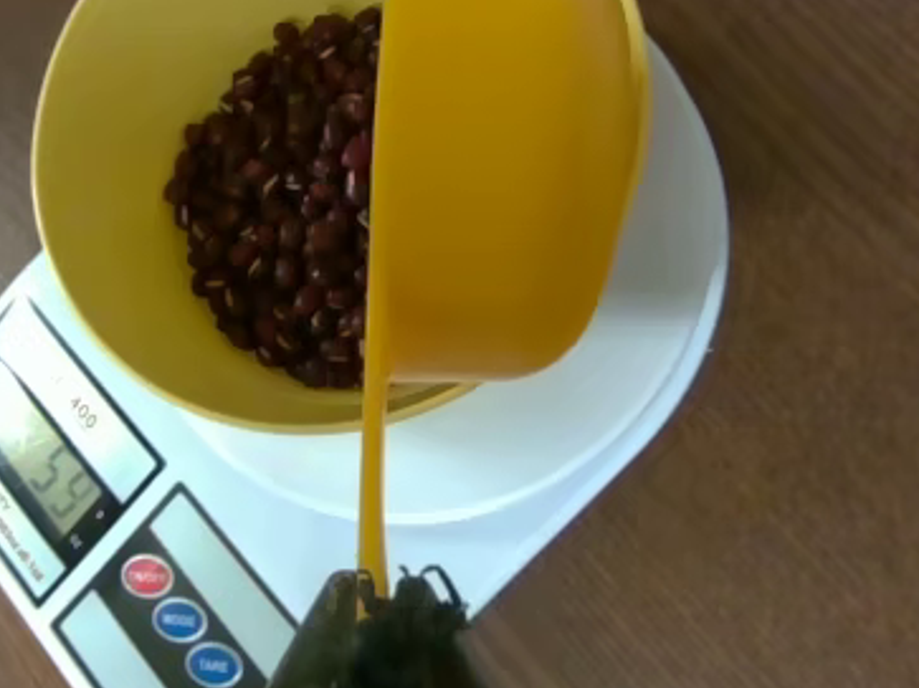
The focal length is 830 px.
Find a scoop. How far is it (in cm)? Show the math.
Position in the image: (510, 140)
Edges: (370, 253), (608, 266)
Span in pixels = √((608 - 370)² + (266 - 253)²) = 238 px
True span ≈ 3.1 cm
Distance = focal length × true span / span in pixels = 830 × 3.1 / 238 = 10.8 cm
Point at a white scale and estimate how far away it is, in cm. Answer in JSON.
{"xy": [155, 522], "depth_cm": 21.2}
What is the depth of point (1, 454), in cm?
23.0
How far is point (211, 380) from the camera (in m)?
0.161
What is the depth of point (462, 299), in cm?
10.3
